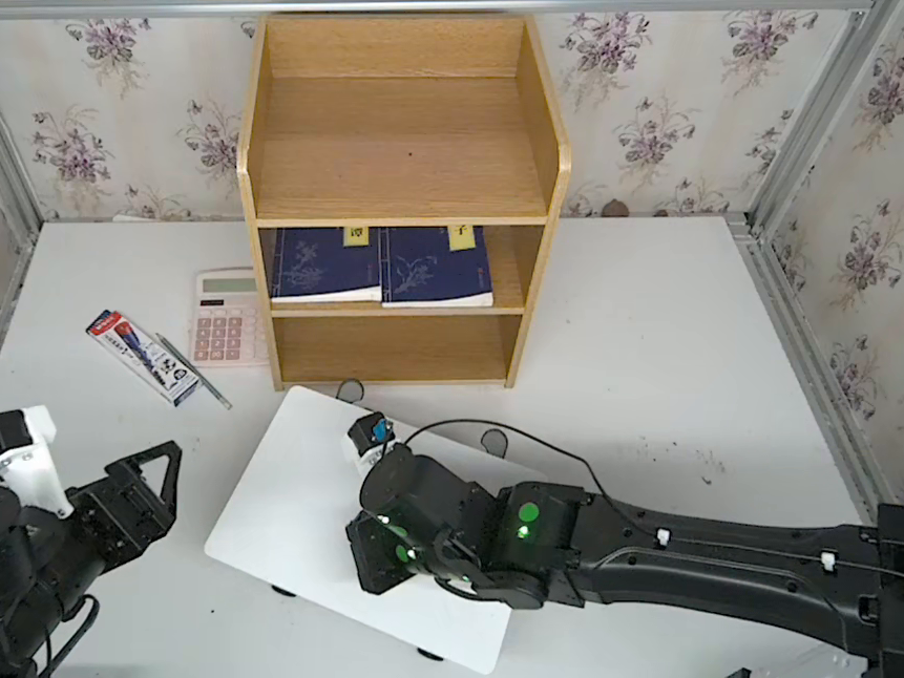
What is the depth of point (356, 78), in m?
0.936
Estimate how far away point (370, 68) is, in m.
0.932
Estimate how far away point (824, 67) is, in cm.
106.7
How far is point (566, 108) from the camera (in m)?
1.122
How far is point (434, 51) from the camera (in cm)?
91.7
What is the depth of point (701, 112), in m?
1.143
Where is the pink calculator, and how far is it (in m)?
(230, 327), 1.076 m
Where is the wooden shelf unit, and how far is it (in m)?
(404, 178), 0.825 m
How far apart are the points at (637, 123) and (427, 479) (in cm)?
79.3
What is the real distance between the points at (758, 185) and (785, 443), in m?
0.451
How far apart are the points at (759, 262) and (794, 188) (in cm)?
12.7
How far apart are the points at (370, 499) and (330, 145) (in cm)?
41.8
